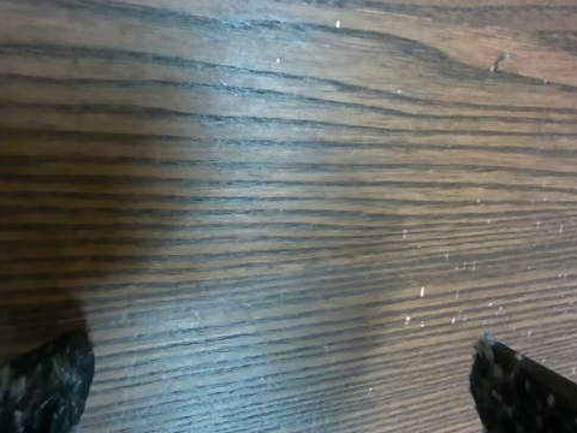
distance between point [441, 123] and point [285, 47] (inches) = 2.1
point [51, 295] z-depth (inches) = 3.6
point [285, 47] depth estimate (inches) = 3.9
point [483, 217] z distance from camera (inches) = 5.3
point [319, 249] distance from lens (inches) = 4.5
